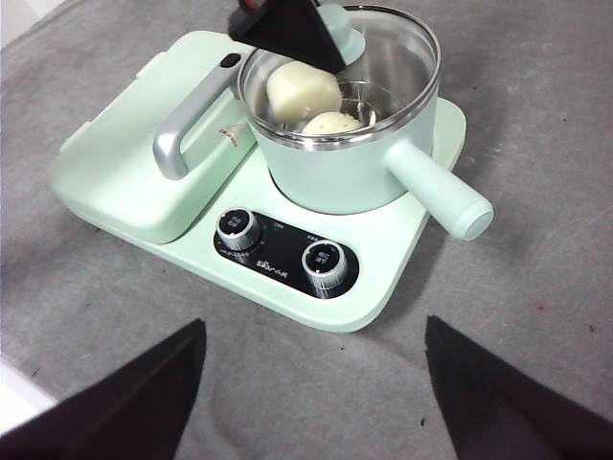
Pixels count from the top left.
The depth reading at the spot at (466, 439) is 3.8 inches.
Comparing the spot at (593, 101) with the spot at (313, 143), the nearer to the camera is the spot at (313, 143).
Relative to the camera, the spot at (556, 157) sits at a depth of 16.7 inches.
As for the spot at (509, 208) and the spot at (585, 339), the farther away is the spot at (509, 208).
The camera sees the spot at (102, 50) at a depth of 27.3 inches.
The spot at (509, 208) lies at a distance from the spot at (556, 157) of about 3.1 inches.
